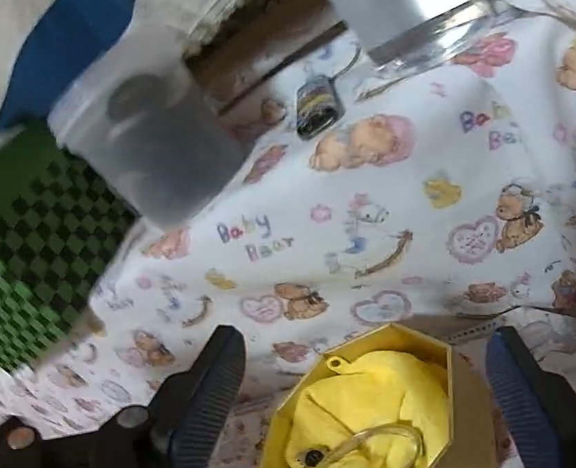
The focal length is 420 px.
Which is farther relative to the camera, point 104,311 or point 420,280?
point 104,311

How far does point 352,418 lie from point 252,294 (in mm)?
92

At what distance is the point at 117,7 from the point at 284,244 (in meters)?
0.198

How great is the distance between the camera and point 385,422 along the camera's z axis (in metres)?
0.203

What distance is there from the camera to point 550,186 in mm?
153

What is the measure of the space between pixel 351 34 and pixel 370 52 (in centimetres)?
6.2

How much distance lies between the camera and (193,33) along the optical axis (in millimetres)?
230

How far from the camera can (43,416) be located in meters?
0.447

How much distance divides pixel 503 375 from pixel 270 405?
9.25 inches

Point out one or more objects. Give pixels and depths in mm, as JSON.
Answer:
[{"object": "gold octagonal box", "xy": [376, 445], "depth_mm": 192}]

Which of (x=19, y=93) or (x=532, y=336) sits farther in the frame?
(x=19, y=93)

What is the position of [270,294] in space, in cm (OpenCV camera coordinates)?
(-1.1, 3.5, 24.4)

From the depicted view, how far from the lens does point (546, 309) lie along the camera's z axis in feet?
0.704

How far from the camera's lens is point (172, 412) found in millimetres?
82

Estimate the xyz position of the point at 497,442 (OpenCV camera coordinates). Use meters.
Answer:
(0.097, 0.104, 0.168)

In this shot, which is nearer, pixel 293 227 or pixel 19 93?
pixel 293 227

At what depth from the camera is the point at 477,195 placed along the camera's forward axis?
182 mm

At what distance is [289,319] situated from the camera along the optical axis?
10.13 inches
